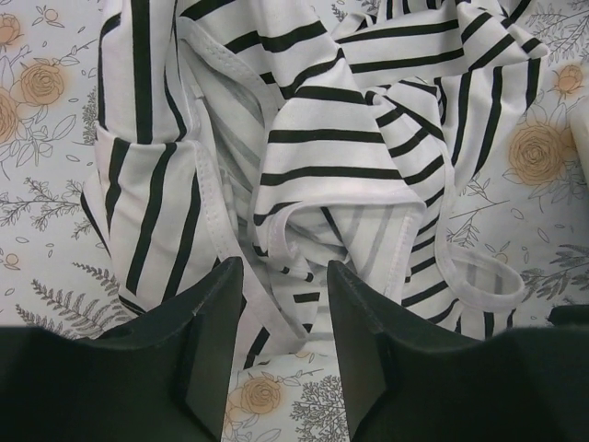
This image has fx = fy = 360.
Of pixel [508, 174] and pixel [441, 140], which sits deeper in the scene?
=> pixel [508, 174]
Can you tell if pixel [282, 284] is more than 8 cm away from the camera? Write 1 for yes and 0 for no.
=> 1
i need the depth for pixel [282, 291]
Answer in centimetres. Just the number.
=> 19.4
